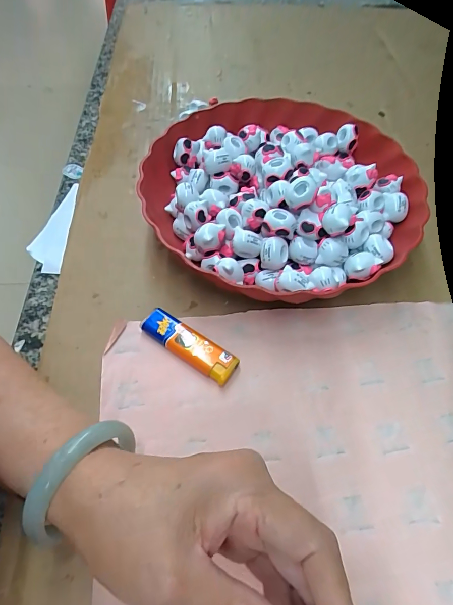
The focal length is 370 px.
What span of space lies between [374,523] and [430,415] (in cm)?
8.5

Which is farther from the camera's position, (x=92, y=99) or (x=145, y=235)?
(x=92, y=99)

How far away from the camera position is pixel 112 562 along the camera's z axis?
146 millimetres

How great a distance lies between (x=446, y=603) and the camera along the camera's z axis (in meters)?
0.206

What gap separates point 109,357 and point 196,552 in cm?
16.2

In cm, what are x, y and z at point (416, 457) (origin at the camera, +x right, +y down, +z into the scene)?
(12.6, 10.3, 24.7)

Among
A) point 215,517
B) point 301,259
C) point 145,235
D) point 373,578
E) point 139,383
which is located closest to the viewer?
point 215,517

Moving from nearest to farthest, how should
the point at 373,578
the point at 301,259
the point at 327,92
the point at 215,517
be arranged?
the point at 215,517 < the point at 373,578 < the point at 301,259 < the point at 327,92

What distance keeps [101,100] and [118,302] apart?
1.047 ft

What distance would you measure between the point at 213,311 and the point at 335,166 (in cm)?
17.6

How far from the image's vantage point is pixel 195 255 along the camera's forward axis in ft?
1.027

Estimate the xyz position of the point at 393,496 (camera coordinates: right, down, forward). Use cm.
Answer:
(10.5, 12.1, 23.4)

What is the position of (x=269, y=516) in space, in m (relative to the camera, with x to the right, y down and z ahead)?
(0.017, 0.085, 0.147)

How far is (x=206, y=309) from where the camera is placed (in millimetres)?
307

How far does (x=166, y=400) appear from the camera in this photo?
264 millimetres

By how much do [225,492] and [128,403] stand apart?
131mm

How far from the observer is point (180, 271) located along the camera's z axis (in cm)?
33.1

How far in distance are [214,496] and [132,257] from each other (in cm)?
23.8

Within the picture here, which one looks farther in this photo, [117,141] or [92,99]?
[92,99]

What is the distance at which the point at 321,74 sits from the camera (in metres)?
0.470

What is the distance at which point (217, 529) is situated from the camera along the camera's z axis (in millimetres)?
149

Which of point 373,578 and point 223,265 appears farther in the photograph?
point 223,265

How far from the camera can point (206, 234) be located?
0.969 feet
